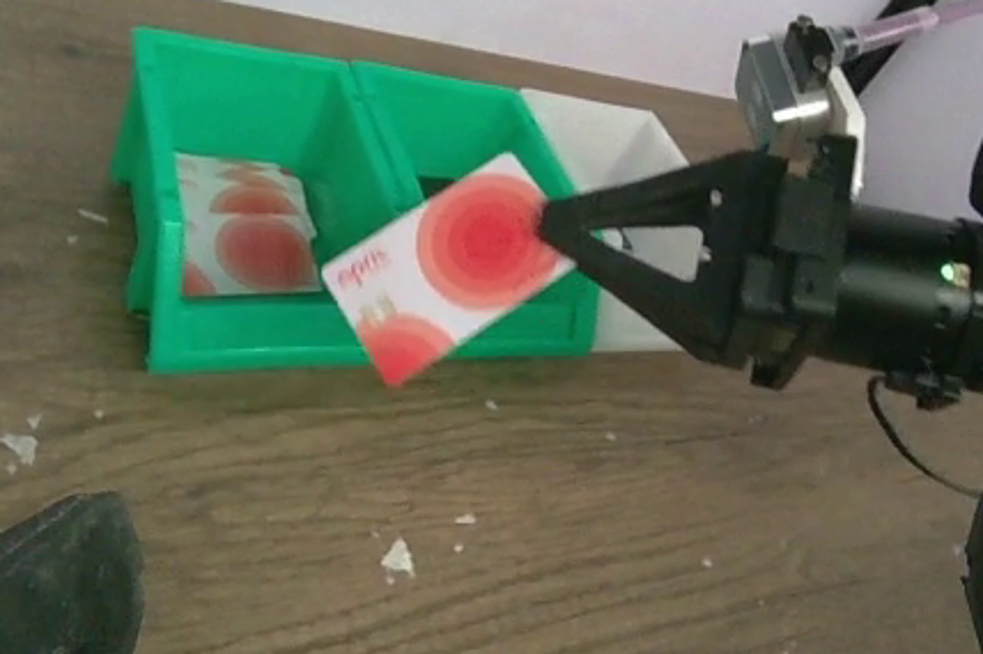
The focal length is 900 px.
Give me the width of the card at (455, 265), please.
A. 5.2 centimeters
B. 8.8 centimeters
A
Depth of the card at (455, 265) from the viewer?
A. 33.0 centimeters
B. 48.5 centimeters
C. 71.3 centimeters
A
